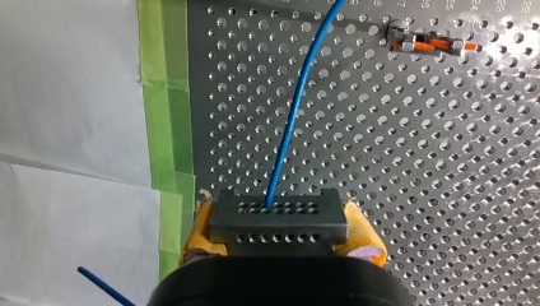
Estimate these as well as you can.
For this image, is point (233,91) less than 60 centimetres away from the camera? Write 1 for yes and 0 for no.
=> 1
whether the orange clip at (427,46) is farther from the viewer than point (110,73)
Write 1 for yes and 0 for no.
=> 0
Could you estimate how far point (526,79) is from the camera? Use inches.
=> approximately 13.2 inches
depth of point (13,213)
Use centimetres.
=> approximately 49.9 centimetres
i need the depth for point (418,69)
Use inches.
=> approximately 13.7 inches
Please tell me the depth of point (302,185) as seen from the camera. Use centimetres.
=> approximately 40.7 centimetres
